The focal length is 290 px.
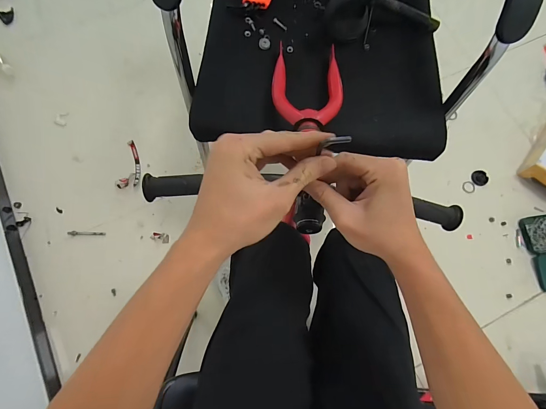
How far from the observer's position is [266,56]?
559mm

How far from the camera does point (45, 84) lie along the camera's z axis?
0.983m

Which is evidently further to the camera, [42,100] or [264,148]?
[42,100]

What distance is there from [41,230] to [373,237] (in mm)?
1036

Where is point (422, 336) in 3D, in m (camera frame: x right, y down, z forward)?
(0.139, 0.122, 0.267)

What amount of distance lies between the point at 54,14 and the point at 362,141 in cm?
133.5

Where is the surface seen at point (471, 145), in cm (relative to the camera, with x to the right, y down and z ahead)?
(69.5, -20.8, 101.1)

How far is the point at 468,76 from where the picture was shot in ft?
1.608

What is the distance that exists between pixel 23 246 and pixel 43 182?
0.682ft

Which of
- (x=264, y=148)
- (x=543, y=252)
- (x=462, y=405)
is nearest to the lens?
(x=264, y=148)

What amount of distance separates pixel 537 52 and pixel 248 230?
4.986ft

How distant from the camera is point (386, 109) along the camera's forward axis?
531 millimetres

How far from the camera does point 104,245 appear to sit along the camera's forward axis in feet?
2.987

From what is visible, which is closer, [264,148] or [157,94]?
[264,148]

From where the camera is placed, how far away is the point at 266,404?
14.21 inches

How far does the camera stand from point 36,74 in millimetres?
997

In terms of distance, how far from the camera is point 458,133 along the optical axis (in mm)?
1015

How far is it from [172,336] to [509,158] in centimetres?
121.1

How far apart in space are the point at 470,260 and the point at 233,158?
100.9cm

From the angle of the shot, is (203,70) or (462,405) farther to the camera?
(203,70)

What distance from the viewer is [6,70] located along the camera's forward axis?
3.341 ft

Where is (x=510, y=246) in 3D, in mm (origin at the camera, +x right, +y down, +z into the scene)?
(778, 139, 945)

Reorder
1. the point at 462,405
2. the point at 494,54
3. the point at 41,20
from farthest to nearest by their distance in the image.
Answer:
the point at 41,20 > the point at 494,54 > the point at 462,405
